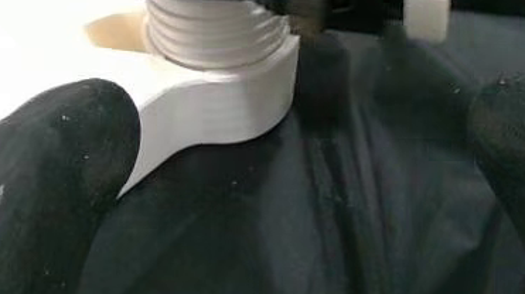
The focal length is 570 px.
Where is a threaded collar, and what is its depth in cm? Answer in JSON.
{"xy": [212, 36], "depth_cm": 17.8}
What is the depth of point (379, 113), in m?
0.221
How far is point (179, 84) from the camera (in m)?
0.187
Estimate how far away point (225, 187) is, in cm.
19.6
